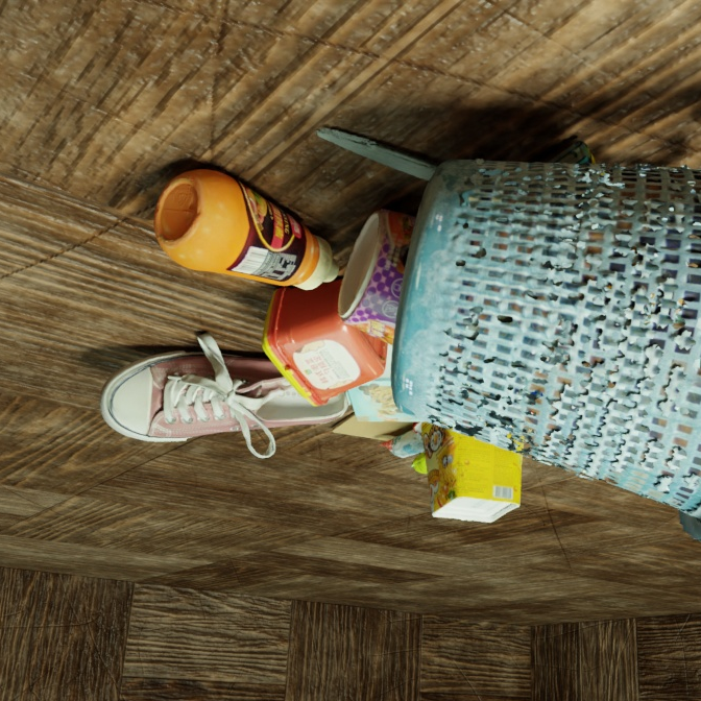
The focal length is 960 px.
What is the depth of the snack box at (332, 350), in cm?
79.4
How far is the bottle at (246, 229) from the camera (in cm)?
66.9
